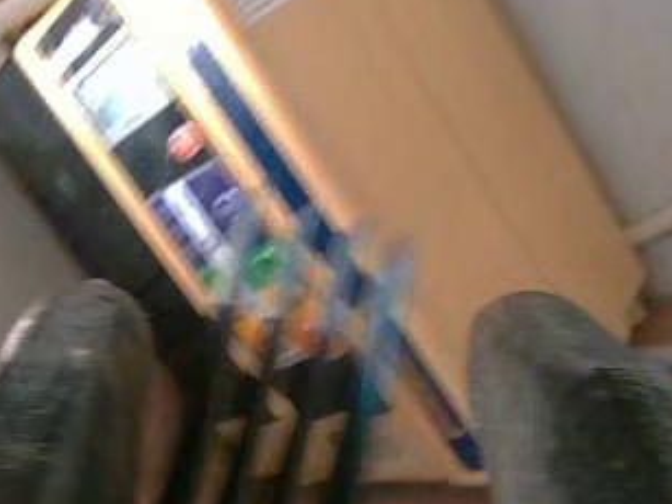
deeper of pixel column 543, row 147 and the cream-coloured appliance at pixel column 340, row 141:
pixel column 543, row 147
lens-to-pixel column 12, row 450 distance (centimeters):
6.5
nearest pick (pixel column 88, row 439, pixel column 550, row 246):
pixel column 88, row 439
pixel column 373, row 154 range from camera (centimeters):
34.6
